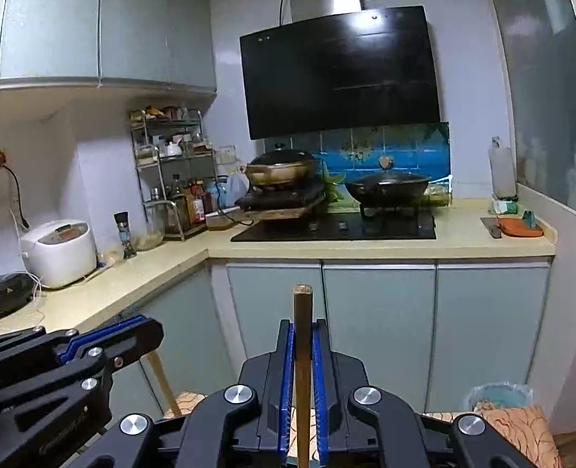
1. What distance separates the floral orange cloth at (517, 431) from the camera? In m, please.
I'd estimate 0.347 m.
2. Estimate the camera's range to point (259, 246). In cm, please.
Looks like 115.7 cm.
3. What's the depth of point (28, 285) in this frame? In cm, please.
86.8 cm from the camera.
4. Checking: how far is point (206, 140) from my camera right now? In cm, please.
Its depth is about 159.0 cm.
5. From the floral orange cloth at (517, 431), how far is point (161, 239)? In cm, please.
About 137.6 cm apart.
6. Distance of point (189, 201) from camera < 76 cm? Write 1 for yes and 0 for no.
0
